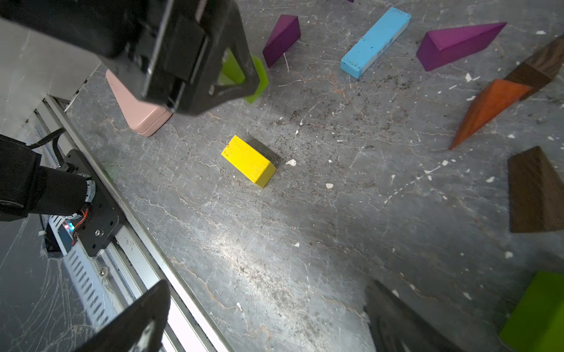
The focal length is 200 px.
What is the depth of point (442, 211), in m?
0.19
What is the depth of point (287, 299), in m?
0.21
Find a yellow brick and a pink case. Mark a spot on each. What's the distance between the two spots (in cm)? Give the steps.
Yellow brick: pixel (255, 166), depth: about 22.4 cm
Pink case: pixel (145, 116), depth: about 29.9 cm
Difference in the image plane: about 18.7 cm
Depth difference = 29.9 - 22.4 = 7.5 cm
Straight-line distance = sqrt(difference in the image plane^2 + depth difference^2) = sqrt(18.7^2 + 7.5^2) = 20.1 cm
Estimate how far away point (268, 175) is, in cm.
23.7
